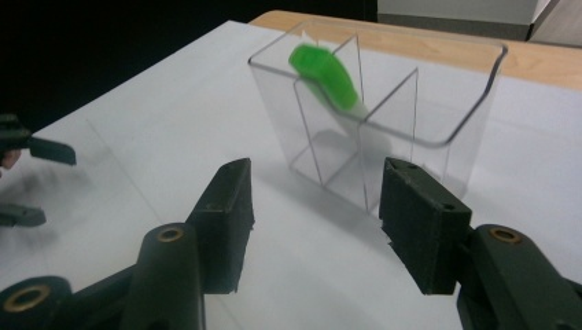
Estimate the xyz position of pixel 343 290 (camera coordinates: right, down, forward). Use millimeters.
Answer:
(32, 75, 177)

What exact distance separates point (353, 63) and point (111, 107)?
368 mm

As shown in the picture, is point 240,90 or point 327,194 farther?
point 240,90

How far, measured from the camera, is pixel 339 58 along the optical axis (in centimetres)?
18.4

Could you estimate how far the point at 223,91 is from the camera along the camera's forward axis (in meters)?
0.376

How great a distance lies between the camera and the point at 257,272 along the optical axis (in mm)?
199

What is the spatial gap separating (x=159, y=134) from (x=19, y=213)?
0.477ft

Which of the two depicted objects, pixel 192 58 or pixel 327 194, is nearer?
pixel 327 194

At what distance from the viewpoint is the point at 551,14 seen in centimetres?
138.2

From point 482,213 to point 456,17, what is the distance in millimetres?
1647

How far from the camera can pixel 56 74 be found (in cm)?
72.7

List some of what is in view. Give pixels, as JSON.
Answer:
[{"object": "clear divided box", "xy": [438, 129]}]

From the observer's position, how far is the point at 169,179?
286 millimetres

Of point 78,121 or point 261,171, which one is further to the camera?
point 78,121

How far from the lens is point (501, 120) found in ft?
0.787

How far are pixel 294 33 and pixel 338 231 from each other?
0.451ft

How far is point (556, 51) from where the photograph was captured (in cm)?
30.2

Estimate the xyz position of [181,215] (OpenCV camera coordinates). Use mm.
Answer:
(-91, 42, 251)
